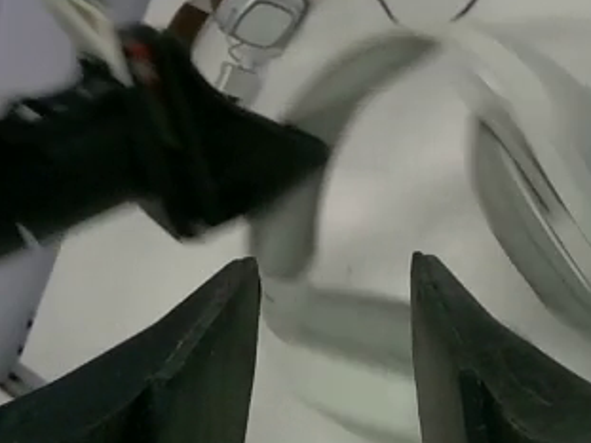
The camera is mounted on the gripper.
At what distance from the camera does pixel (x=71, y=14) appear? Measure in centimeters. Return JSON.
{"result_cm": 31.2}

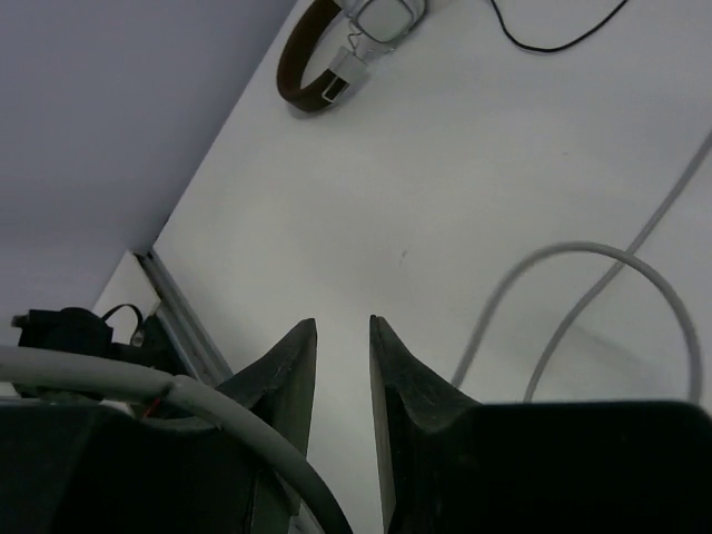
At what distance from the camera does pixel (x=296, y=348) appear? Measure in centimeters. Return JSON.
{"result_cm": 11.2}

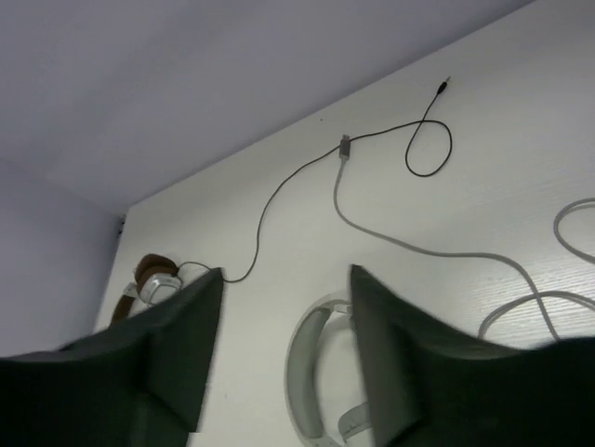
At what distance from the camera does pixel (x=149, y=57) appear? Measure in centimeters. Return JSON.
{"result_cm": 63.6}

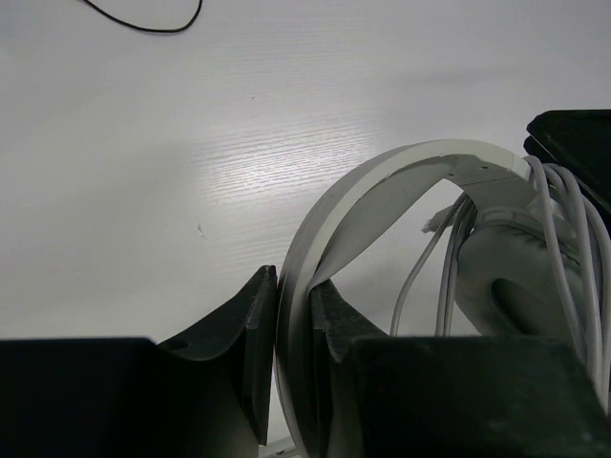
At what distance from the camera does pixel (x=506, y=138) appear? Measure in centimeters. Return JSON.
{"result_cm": 41.6}

